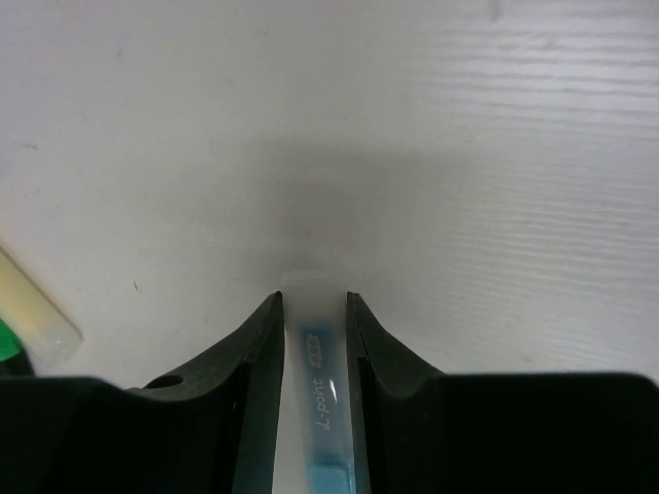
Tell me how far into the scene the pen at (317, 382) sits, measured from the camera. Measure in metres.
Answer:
0.152
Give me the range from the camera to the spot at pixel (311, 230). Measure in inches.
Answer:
6.6
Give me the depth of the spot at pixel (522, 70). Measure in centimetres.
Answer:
13.4
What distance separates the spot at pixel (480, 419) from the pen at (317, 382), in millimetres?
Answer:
127
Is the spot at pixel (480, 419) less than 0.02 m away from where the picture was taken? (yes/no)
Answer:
no
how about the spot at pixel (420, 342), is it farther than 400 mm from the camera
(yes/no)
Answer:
no
